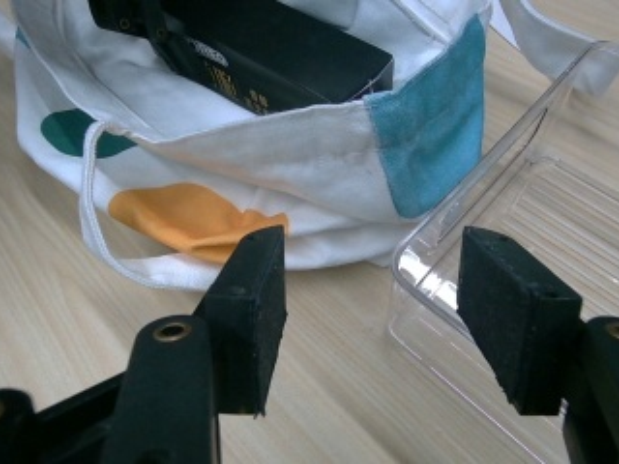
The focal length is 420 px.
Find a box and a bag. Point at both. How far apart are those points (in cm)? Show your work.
Box: at (610, 182), depth ≈ 24.5 cm
Bag: at (120, 111), depth ≈ 23.3 cm
Offset in the image plane ≈ 28.3 cm
Depth offset = 24.5 - 23.3 = 1.2 cm
Total distance = √(offset in the image plane² + depth offset²) = √(28.3² + 1.2²) = 28.3 cm
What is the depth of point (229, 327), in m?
0.072
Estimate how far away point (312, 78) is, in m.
0.217
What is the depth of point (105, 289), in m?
0.230
